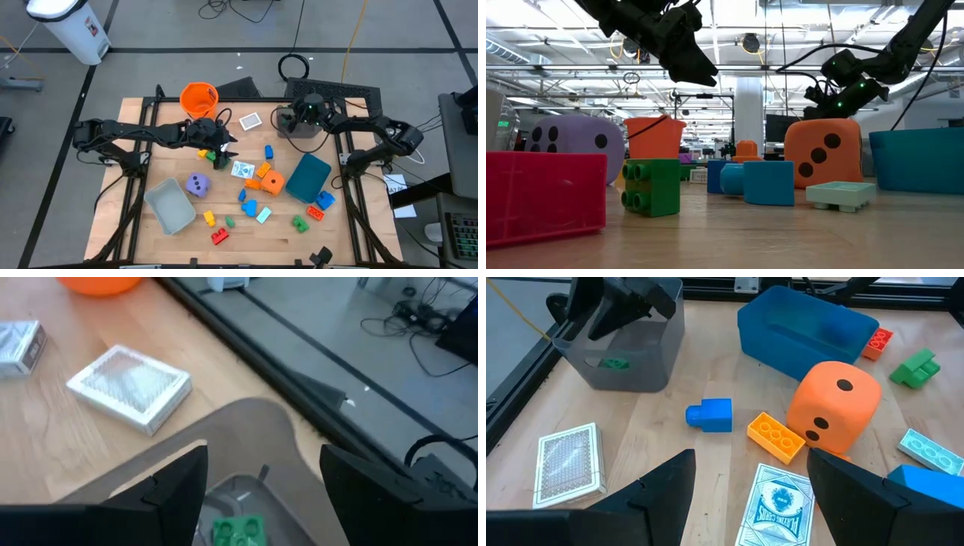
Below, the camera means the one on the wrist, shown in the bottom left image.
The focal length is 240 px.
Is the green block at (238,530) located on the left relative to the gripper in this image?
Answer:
yes
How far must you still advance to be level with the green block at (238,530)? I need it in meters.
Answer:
0.017 m
